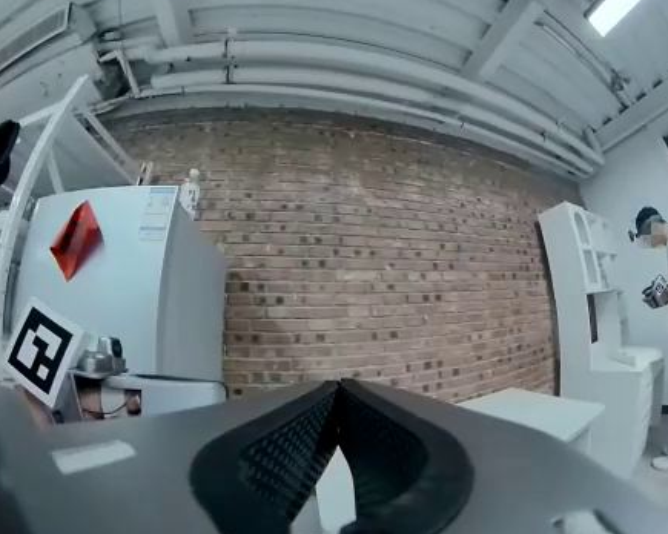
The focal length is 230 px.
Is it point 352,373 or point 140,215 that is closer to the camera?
point 140,215

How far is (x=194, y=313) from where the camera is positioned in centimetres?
58.9

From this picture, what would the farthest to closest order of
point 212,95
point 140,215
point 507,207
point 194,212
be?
point 507,207, point 212,95, point 194,212, point 140,215

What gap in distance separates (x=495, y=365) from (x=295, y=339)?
1142 mm

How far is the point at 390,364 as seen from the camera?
103.9 centimetres

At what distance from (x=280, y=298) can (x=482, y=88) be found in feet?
5.50

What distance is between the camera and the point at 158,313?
398mm

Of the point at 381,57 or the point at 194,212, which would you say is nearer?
the point at 194,212

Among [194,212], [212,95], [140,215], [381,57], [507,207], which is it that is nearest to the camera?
[140,215]

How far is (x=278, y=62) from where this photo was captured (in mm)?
1025

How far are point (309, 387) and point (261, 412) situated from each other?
0.03 m

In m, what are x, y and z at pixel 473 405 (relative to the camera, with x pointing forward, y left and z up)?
(0.961, -0.704, -0.705)

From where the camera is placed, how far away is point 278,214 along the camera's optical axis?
1120 millimetres

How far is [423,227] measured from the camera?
4.074 feet

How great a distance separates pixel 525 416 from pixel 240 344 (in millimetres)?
1290

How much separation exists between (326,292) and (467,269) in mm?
833

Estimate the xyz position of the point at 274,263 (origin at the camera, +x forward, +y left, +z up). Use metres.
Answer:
(1.060, 0.279, 0.018)

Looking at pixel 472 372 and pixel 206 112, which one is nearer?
pixel 472 372

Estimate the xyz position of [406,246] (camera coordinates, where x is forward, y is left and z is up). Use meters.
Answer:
(1.196, -0.384, 0.111)

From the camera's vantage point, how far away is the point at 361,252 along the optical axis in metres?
1.15

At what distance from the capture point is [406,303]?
44.23 inches

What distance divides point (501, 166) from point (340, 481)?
218.0cm

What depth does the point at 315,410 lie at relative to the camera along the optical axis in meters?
0.09
